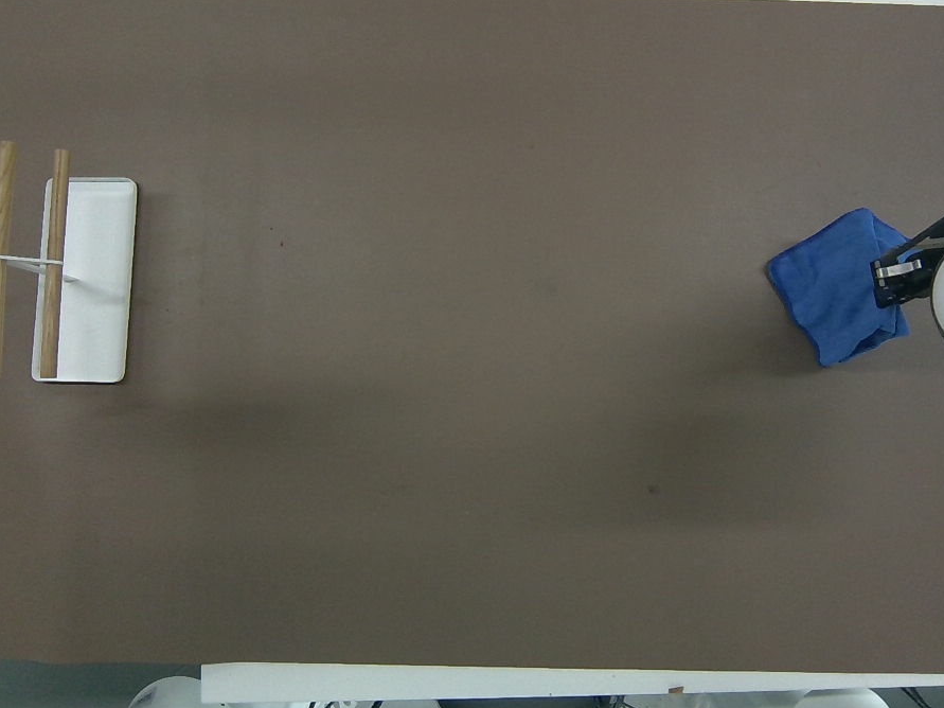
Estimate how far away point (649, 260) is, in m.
0.858
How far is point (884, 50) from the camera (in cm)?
88.2
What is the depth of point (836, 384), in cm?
84.6
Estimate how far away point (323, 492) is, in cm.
83.9
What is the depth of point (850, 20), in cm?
88.3
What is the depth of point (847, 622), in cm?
82.0
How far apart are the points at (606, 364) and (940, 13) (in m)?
0.592
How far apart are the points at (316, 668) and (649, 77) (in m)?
0.791
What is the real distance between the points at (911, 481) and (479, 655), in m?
0.536
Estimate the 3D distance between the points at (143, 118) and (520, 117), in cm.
45.3
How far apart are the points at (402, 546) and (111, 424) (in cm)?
36.4
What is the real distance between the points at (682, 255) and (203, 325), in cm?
56.7
